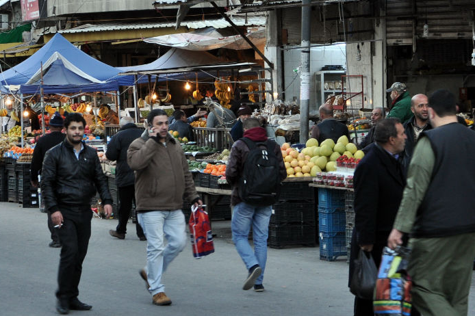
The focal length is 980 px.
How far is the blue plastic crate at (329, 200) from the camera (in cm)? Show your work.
Endpoints: (317, 200), (344, 200)
Actual size ≈ 32.3 cm
Size in the image = 344 − 317 = 27 px
Distance = focal length × actual size ÷ size in the image = 980 × 32.3 ÷ 27 = 1172.4 cm
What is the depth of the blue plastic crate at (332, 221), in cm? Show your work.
Endpoints: (318, 221), (345, 221)
Actual size ≈ 33.2 cm
Size in the image = 345 − 318 = 27 px
Distance = focal length × actual size ÷ size in the image = 980 × 33.2 ÷ 27 = 1205.0 cm
